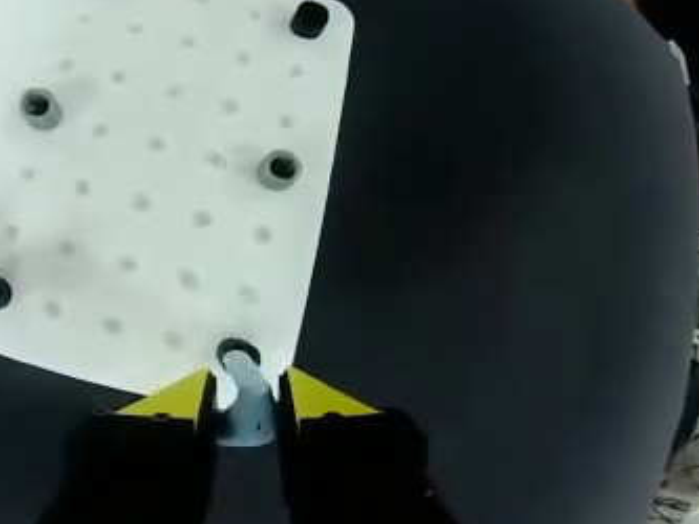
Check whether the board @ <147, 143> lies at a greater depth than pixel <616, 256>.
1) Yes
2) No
2

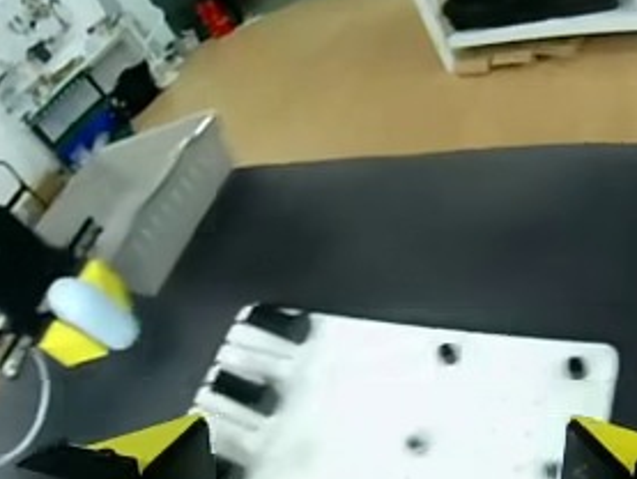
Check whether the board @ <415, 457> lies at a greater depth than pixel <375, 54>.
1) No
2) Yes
1

